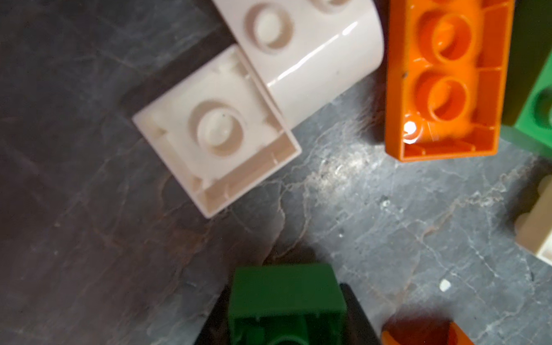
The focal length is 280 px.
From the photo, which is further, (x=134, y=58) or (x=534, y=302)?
(x=534, y=302)

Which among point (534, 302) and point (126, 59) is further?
point (534, 302)

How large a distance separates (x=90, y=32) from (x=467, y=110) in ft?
0.366

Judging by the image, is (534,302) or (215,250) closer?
(215,250)

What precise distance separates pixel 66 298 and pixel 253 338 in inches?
2.45

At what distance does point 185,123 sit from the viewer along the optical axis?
73mm

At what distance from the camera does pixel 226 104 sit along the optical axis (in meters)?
0.073

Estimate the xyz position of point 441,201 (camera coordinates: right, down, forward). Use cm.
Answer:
(6.0, 0.9, 10.1)

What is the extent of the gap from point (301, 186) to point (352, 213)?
0.070 feet

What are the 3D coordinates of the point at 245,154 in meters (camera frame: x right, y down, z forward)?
(-0.008, -0.005, 0.078)

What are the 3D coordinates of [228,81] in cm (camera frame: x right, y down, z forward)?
(-1.2, -2.2, 7.1)

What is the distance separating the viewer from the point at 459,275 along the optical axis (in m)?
0.111

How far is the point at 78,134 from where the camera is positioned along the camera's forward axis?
0.083 m

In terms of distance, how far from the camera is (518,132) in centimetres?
7.8

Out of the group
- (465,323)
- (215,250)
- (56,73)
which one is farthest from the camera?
(465,323)

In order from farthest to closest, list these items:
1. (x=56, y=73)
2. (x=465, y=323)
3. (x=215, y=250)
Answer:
(x=465, y=323) > (x=215, y=250) > (x=56, y=73)

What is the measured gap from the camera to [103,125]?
82 mm

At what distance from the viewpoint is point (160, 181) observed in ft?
0.292

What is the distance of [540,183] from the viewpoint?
0.103 meters

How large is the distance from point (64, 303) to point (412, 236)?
120 millimetres

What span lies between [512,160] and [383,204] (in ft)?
0.166

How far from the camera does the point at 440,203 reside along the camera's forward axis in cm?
10.1

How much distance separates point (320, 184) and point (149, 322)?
0.241ft
